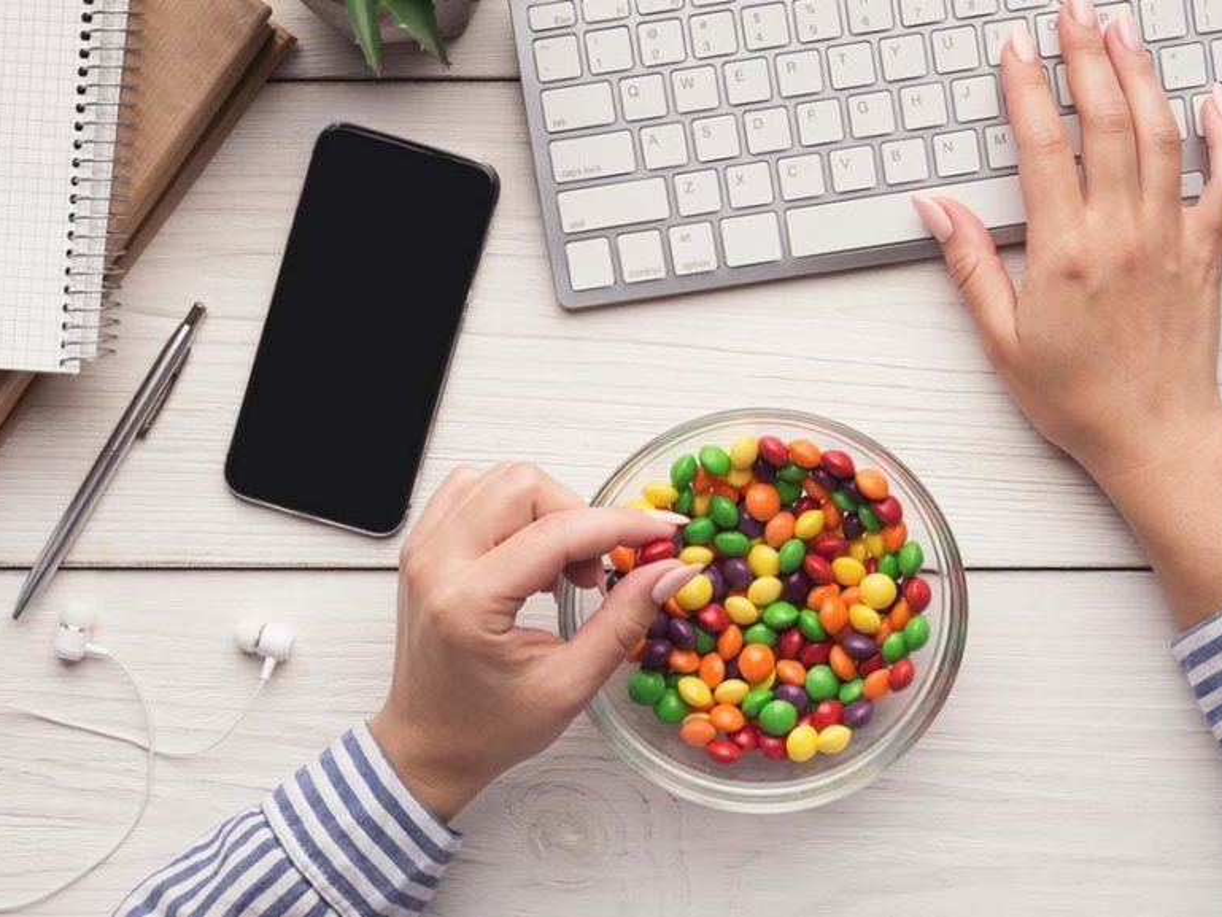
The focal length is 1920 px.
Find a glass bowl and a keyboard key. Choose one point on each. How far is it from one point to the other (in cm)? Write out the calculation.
Glass bowl: at (887, 712), depth ≈ 68.7 cm
Keyboard key: at (893, 216), depth ≈ 68.6 cm
Gap in the image plane ≈ 17.7 cm
Depth gap = 68.7 − 68.6 = 0.1 cm
Total distance = √(gap in the image plane² + depth gap²) = √(17.7² + 0.1²) = 17.7 cm
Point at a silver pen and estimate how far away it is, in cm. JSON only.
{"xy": [113, 453], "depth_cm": 69.4}
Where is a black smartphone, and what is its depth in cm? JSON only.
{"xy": [363, 329], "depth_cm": 69.4}
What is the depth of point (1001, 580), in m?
0.700
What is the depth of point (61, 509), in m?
0.700
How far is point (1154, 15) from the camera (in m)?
0.681
